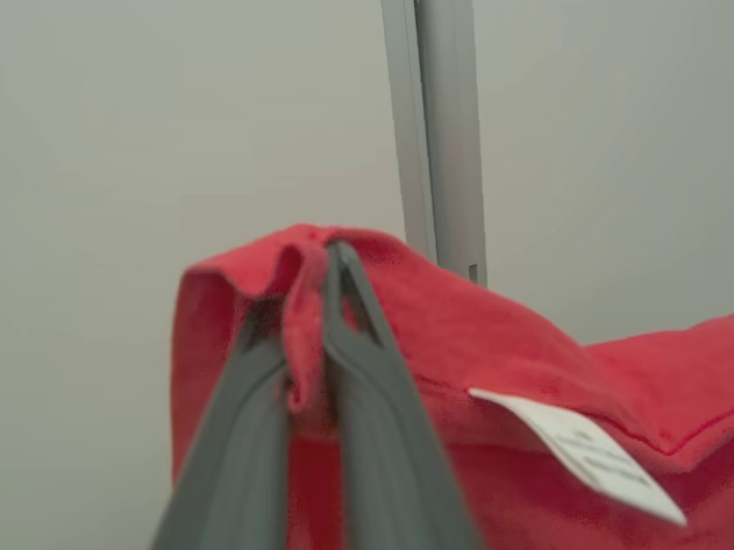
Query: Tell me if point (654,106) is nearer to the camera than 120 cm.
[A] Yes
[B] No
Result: [A]
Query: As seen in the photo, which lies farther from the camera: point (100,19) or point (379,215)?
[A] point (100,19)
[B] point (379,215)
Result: [B]
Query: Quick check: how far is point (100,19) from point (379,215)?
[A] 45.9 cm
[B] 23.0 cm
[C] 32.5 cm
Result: [B]
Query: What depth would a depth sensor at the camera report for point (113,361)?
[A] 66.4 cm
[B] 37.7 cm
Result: [B]
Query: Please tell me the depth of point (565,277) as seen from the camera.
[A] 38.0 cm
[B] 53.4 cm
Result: [B]
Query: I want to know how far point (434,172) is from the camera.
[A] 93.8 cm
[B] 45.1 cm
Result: [B]
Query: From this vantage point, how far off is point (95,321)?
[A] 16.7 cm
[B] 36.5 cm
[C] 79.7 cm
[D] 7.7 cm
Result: [B]
